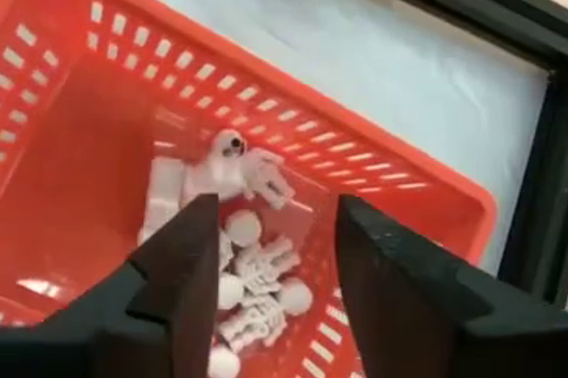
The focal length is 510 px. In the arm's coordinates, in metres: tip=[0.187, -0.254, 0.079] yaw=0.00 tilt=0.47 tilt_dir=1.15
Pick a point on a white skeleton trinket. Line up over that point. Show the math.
White skeleton trinket: at (241, 166)
Spot straight below the gripper: (230, 206)
Error right in the picture ≈ 0.002 m
Error up in the picture ≈ 0.014 m
Picture right, in the arm's axes = (cos(yaw), sin(yaw)) = (cos(0.00), sin(0.00)) = (1.000, 0.000)
Picture up, in the arm's axes = (-sin(yaw), cos(yaw)) = (0.000, 1.000)
Move = error right × picture right + error up × picture up = 0.002 × (1.000, 0.000) + 0.014 × (0.000, 1.000) = (0.002, 0.014) m
New position = tip + move = (0.187, -0.254) + (0.002, 0.014) = (0.189, -0.240) m
Distance to move = √(0.002² + 0.014²) = 0.014 m
Lined up already (within 0.02 m)? 0.014 < 0.02, so yes
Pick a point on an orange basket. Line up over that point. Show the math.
Orange basket: at (56, 156)
Spot straight below the gripper: (230, 206)
Error right in the picture ≈ -0.060 m
Error up in the picture ≈ 0.018 m
Picture right, in the arm's axes = (cos(yaw), sin(yaw)) = (cos(0.00), sin(0.00)) = (1.000, 0.000)
Picture up, in the arm's axes = (-sin(yaw), cos(yaw)) = (0.000, 1.000)
Move = error right × picture right + error up × picture up = -0.060 × (1.000, 0.000) + 0.018 × (0.000, 1.000) = (-0.060, 0.018) m
New position = tip + move = (0.187, -0.254) + (-0.060, 0.018) = (0.127, -0.236) m
Distance to move = √((-0.060)² + 0.018²) = 0.063 m
Lined up already (within 0.02 m)? 0.063 ≥ 0.02, so no
